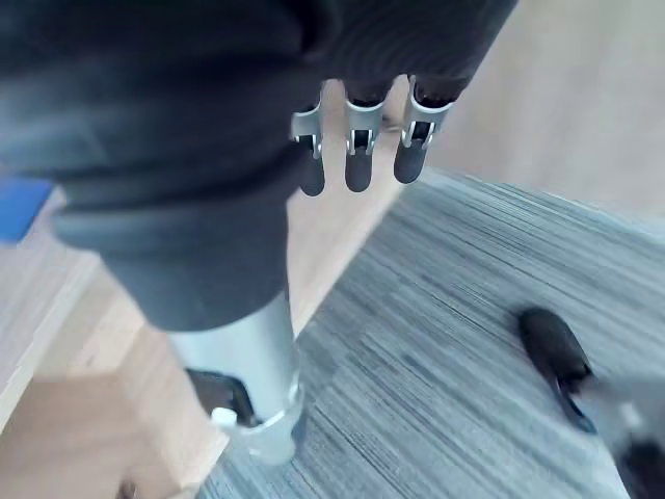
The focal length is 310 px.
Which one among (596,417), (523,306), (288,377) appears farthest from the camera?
(523,306)

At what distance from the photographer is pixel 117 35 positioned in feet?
0.125

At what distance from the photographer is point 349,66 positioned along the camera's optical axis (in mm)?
64

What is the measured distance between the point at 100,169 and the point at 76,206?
0.011 metres

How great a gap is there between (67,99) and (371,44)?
5.1 cm

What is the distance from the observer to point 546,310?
1.695 ft

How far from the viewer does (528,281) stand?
1.772 ft

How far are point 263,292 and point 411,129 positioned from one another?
0.108 m

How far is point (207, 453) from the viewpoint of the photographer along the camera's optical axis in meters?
0.648

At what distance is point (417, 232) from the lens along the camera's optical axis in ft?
2.138

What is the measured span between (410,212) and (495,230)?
164 millimetres

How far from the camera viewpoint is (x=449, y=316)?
579mm

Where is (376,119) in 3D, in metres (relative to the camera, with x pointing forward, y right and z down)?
(0.143, 0.024, -0.065)

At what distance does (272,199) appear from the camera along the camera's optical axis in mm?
61

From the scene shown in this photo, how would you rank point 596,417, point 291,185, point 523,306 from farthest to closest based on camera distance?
1. point 523,306
2. point 596,417
3. point 291,185

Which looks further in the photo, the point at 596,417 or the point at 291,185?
the point at 596,417

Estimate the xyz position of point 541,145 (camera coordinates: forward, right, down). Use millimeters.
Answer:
(374, 261, -138)

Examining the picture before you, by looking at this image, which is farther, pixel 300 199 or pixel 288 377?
pixel 300 199

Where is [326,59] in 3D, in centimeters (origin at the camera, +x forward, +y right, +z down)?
(6.0, 0.1, -3.9)

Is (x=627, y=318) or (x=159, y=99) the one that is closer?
(x=159, y=99)

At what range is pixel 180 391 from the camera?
72.3 cm

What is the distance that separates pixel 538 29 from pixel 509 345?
0.450m

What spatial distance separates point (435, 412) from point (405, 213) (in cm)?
38.7
